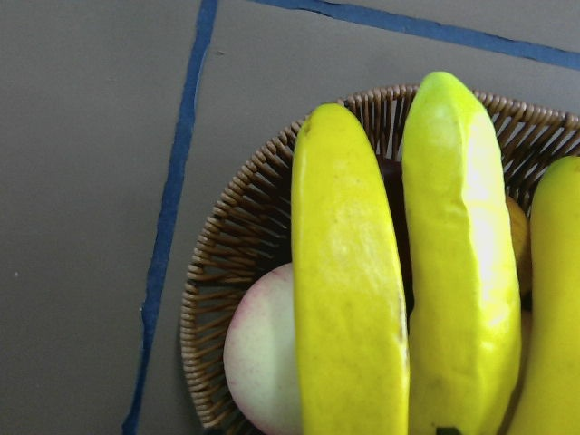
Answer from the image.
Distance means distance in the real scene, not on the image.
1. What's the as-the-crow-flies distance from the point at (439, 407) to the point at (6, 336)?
approx. 0.232 metres
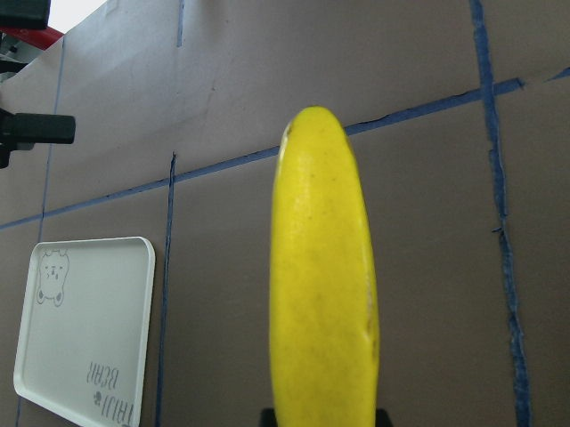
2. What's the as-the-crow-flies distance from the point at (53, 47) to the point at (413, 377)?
approx. 0.987 metres
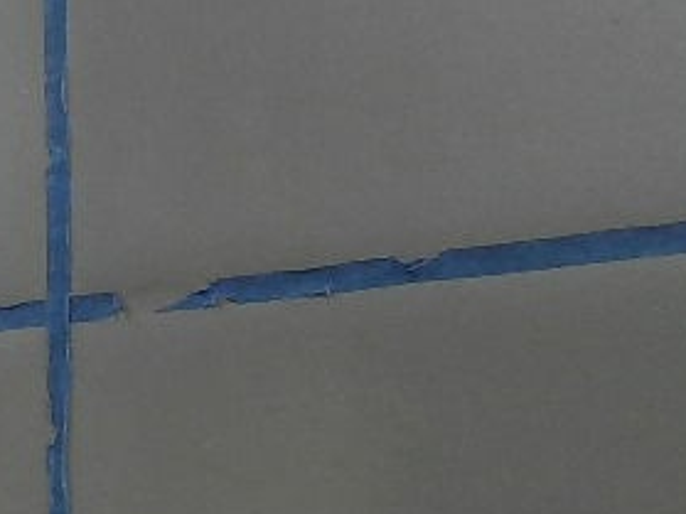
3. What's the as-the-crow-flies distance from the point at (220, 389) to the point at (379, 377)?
approx. 0.055 metres
